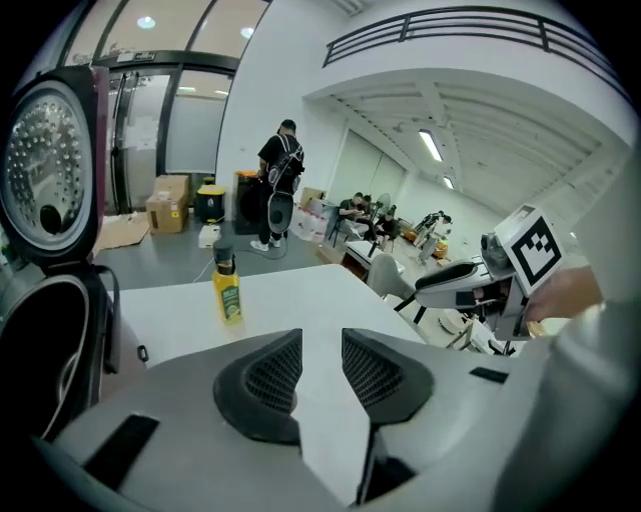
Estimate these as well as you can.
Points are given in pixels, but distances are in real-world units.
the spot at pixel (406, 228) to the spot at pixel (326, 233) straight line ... 3.51 m
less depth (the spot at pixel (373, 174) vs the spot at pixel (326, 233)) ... the spot at pixel (326, 233)
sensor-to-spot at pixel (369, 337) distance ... 0.08 m
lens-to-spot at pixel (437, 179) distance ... 4.32 m
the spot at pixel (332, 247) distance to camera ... 2.93 m
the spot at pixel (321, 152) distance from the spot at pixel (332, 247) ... 1.98 m
